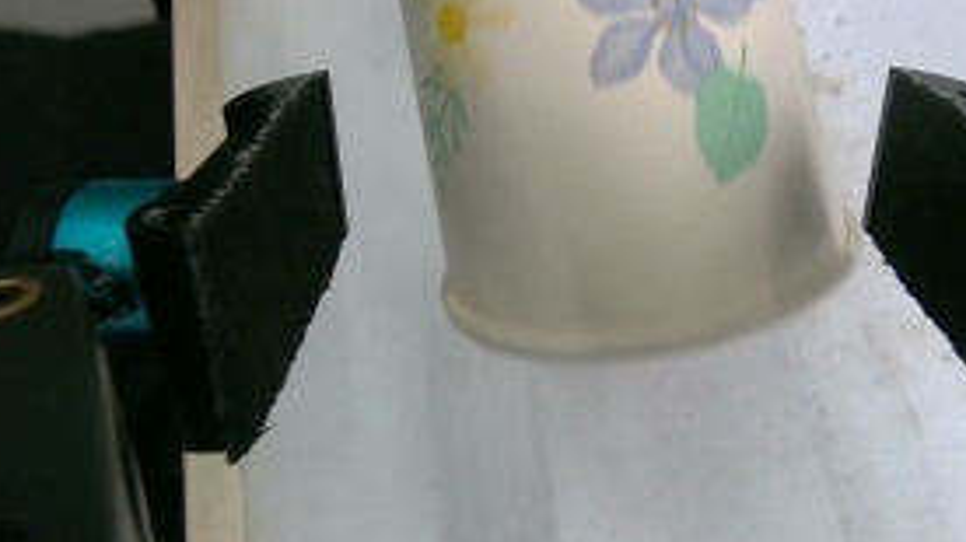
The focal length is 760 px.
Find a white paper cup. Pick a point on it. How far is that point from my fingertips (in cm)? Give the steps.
Where the fingertips would meet: pixel (606, 204), depth ≈ 11.2 cm
White paper cup: pixel (645, 225), depth ≈ 11.6 cm
Ahead = object depth − fingertip depth = 11.6 − 11.2 = 0.4 cm
Right of the fingertips ≈ 0.6 cm
Down from the fingertips ≈ 0.3 cm
Distance = √(ahead² + right² + down²) = √(0.4² + 0.6² + 0.3²) = 0.8 cm
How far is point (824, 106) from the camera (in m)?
0.24
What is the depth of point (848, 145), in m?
0.23
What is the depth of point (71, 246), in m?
0.08
